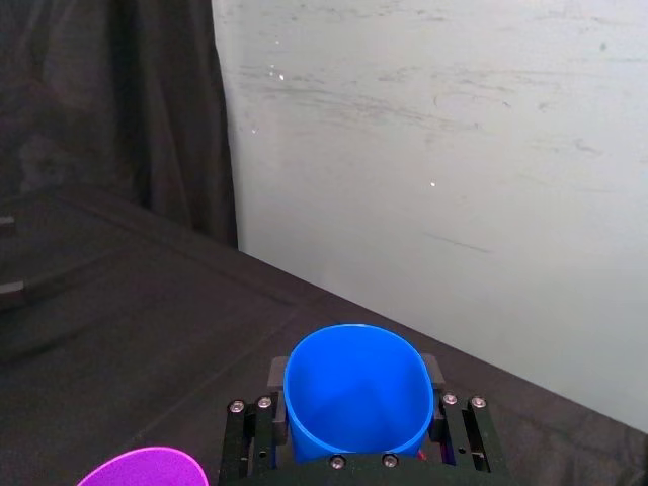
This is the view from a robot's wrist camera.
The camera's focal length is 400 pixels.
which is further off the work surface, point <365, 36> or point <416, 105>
point <365, 36>
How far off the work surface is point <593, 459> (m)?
0.000 m
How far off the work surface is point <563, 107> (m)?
0.178 m
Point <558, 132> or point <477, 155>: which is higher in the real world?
point <558, 132>
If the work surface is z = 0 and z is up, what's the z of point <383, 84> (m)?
0.182 m
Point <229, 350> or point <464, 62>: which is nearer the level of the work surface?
point <229, 350>
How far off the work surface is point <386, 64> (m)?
0.212 m
